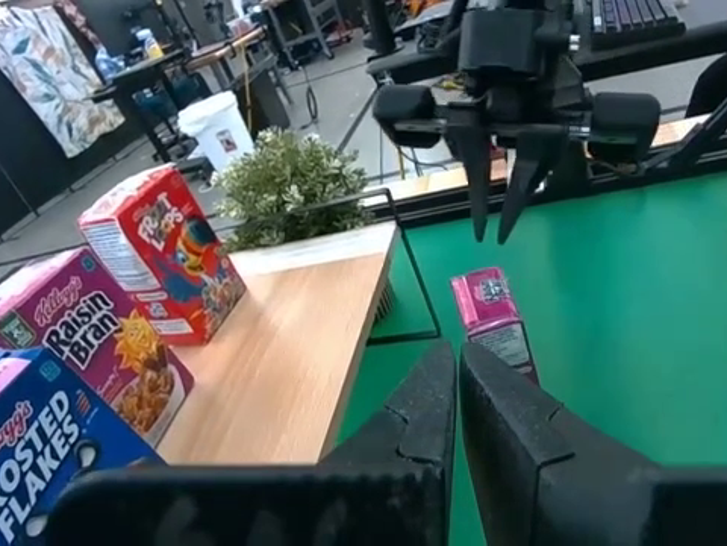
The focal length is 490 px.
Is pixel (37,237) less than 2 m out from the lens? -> nope
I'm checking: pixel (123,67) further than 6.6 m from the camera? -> nope
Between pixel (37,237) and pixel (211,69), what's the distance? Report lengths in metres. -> 1.89 m
